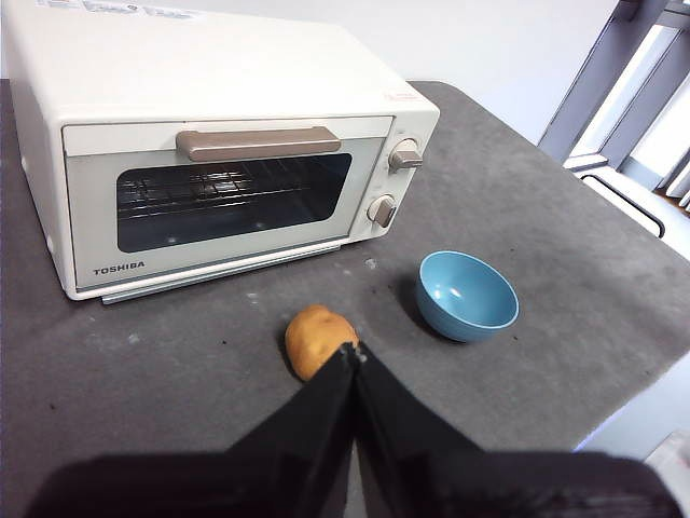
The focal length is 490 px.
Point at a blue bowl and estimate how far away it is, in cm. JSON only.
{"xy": [466, 299], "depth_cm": 60.2}
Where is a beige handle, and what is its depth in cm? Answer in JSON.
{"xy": [199, 146], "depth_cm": 35.8}
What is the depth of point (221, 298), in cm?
51.5
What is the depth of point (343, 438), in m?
0.102
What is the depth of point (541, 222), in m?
0.838
